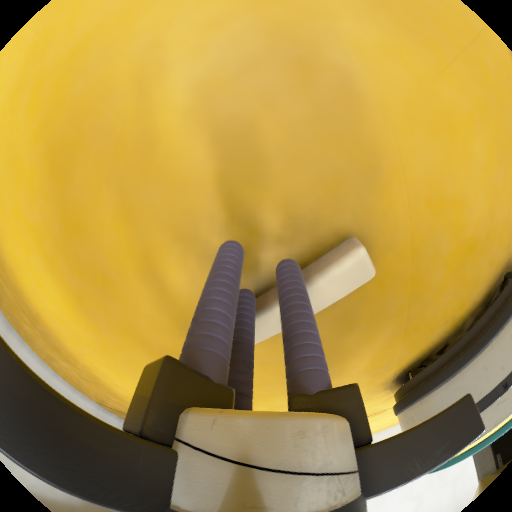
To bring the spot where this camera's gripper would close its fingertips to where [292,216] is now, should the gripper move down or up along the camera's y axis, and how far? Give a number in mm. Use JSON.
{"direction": "up", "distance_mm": 38}

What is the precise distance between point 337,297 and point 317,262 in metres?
0.033

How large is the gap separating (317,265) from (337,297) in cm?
3.1

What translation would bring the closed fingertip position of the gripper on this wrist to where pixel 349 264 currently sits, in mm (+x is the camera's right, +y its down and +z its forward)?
(67, -3, -11)

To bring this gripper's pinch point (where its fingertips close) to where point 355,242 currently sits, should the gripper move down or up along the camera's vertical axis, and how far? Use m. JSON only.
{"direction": "up", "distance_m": 0.019}

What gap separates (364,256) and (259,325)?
10.1 centimetres

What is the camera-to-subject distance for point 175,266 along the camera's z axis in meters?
0.160

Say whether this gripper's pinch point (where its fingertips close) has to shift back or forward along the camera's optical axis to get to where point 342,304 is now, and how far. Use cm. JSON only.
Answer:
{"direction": "forward", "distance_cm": 4.2}

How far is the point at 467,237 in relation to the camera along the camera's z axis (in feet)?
0.457

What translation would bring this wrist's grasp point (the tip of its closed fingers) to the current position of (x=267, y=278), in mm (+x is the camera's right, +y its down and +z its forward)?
(10, 10, 25)

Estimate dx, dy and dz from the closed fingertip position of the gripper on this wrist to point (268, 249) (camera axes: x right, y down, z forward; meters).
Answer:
(0.010, -0.014, 0.011)

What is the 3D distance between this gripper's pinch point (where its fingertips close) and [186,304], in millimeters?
89

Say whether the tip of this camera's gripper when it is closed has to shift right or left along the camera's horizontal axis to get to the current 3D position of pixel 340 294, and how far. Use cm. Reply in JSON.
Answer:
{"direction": "right", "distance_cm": 6.7}

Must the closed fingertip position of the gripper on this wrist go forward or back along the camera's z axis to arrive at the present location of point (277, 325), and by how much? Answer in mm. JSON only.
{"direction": "forward", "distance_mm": 21}

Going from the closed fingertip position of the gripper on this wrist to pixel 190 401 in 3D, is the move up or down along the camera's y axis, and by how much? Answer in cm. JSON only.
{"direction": "down", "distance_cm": 2.6}

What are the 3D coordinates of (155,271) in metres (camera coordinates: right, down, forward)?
(-0.091, 0.014, 0.163)

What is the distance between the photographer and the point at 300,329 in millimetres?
77

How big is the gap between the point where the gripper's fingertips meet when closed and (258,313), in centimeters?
4.1

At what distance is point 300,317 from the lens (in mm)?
83

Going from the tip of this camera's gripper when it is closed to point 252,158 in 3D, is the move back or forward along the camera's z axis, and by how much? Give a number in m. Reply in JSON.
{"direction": "back", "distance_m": 0.023}
